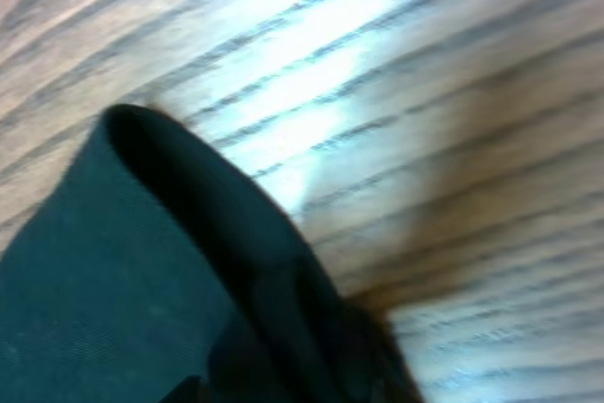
What is the forward (approach-axis) distance from the jaw tips to the dark fabric near [158, 285]?
A. 11.8 centimetres
B. 3.3 centimetres
C. 6.2 centimetres
B
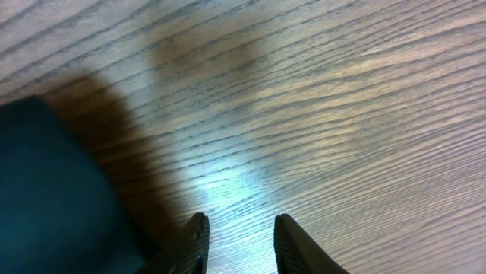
What is the forward (approach-axis) distance from the jaw tips to the dark fabric near [66, 235]?
A. 2.2 centimetres
B. 0.5 centimetres
C. 1.0 centimetres
A
